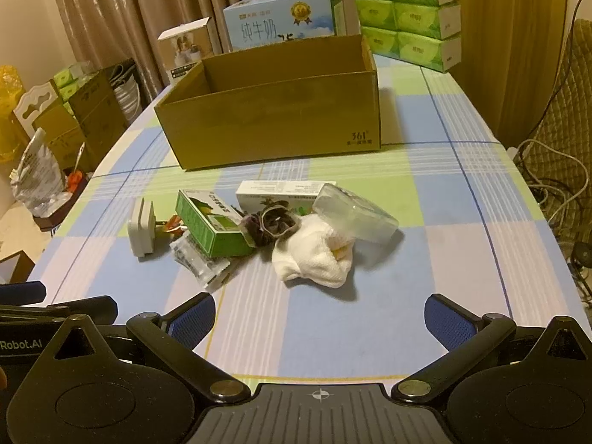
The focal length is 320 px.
Input: If someone wrote a minus sign in front of their answer for the length of the white cloth at (317, 252) minus the length of the cardboard box at (305, 98), did they err?
Options: yes | no
Output: no
Input: If a short strip of tape had to go all the way around its width, which is it less likely to reach around, the cardboard box at (305, 98) or the white cloth at (317, 252)?
Options: the white cloth | the cardboard box
Output: the cardboard box
